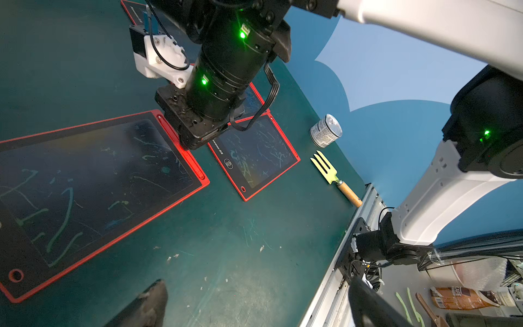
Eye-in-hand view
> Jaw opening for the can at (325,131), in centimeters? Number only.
9.0
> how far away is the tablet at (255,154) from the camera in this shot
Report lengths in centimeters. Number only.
38.2
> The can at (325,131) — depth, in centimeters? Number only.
51.3
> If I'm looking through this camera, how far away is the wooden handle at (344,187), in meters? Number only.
0.508
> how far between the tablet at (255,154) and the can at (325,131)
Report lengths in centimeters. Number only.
24.8
